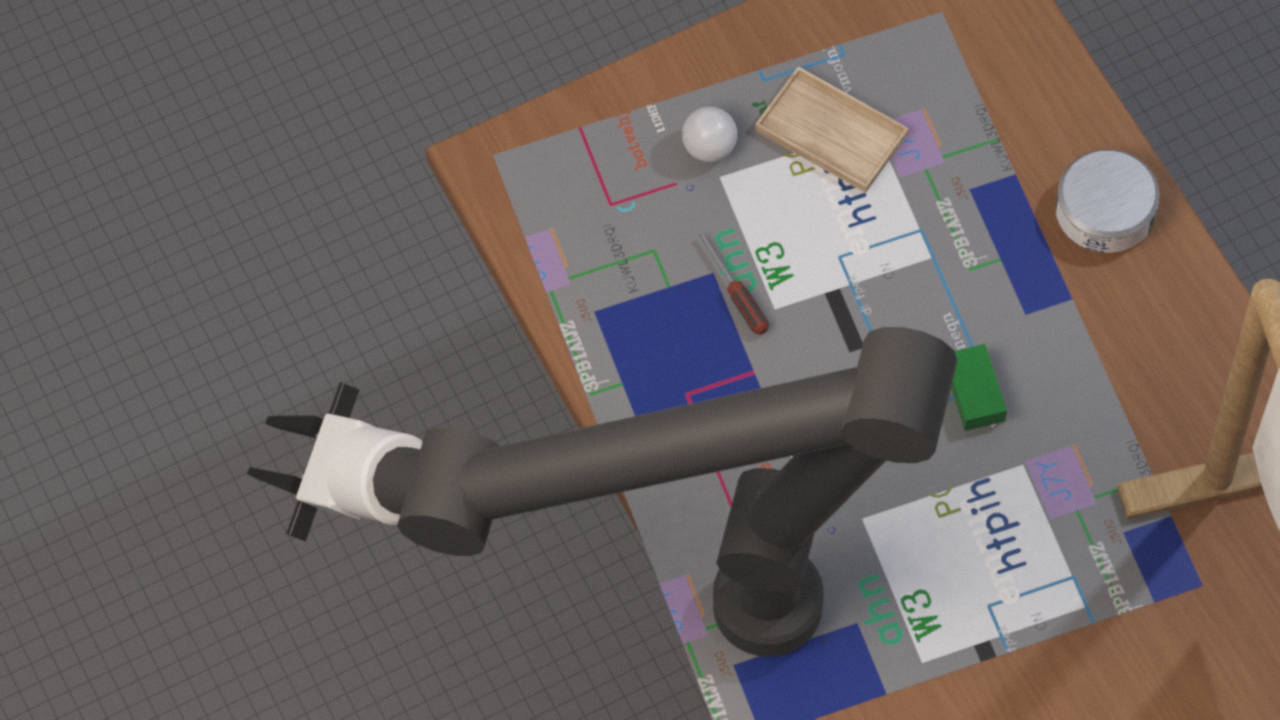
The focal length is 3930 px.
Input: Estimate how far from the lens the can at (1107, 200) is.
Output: 3.29 m
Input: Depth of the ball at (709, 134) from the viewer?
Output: 3.32 m
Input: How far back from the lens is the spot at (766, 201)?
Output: 3.34 m
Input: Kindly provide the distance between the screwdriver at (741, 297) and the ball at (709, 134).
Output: 0.14 m
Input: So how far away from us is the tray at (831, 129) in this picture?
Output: 3.36 m
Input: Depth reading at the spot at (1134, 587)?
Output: 3.18 m
